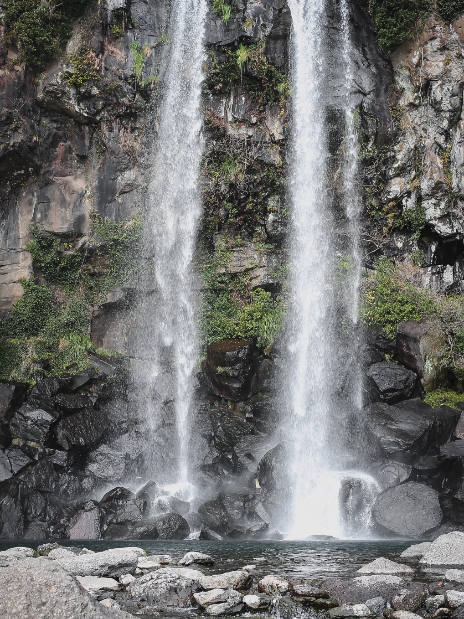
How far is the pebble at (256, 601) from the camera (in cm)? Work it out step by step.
Endpoints: (242, 601), (270, 602)
True span: about 33.9 cm
Span in the image = sqrt((270 - 242)^2 + (602 - 601)^2) = 28 px
Focal length: about 540 px
Distance from the camera = focal length * true span / span in the image = 540 * 33.9 / 28 = 653.8 cm
